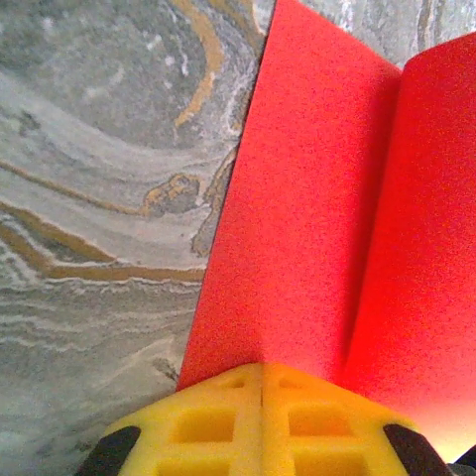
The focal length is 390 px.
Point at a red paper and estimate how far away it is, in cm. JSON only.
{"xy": [282, 288], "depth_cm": 8.4}
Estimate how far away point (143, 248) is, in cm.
6.2
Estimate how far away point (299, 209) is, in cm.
7.9
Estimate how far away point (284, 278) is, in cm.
8.3
